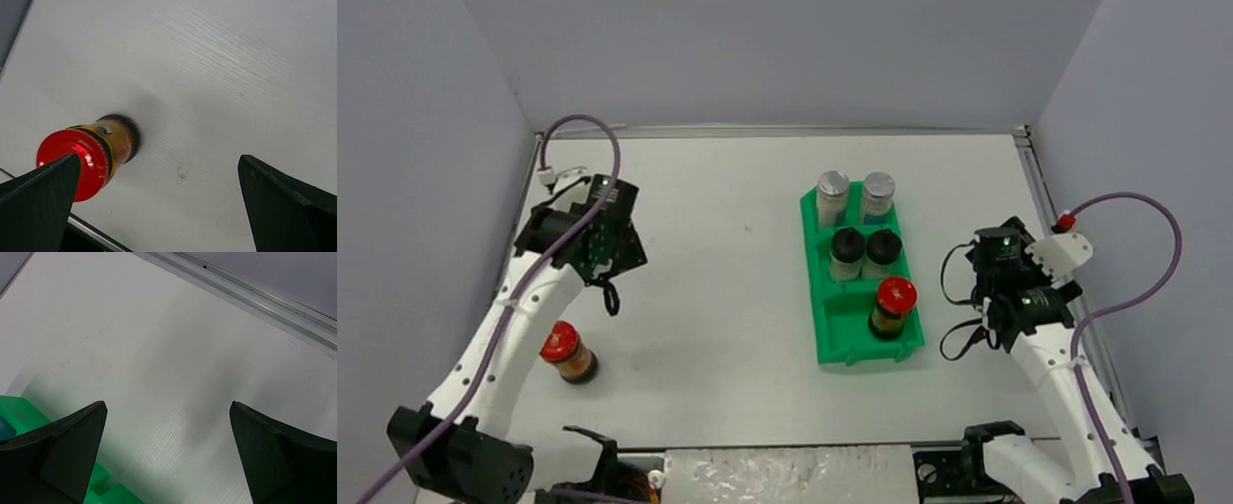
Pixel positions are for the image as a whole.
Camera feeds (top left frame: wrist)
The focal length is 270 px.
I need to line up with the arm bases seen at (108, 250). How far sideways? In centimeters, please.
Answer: 8.3 centimeters left
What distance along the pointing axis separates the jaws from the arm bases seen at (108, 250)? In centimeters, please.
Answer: 3.2 centimeters
